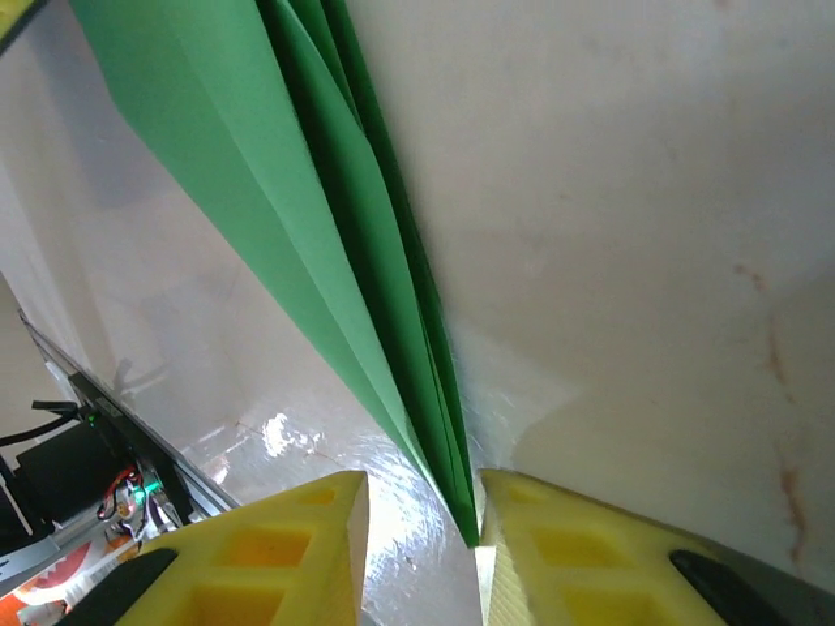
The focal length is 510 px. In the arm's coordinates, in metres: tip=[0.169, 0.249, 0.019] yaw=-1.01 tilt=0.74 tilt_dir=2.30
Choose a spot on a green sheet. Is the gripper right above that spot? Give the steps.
Green sheet: at (248, 94)
Going straight down, the gripper lands at: (432, 486)
Error right in the image ≈ -0.044 m
Error up in the image ≈ 0.063 m
Image right, in the arm's axes = (cos(yaw), sin(yaw)) = (cos(-1.01), sin(-1.01)) = (0.532, -0.847)
Image up, in the arm's axes = (-sin(yaw), cos(yaw)) = (0.847, 0.532)
Move = error right · image right + error up · image up = -0.044 · (0.532, -0.847) + 0.063 · (0.847, 0.532) = (0.030, 0.071) m
New position = tip + move = (0.169, 0.249) + (0.030, 0.071) = (0.199, 0.320) m
Distance to move = √(0.030² + 0.071²) = 0.077 m
Lined up (within 0.02 m)? 0.077 ≥ 0.02, so no
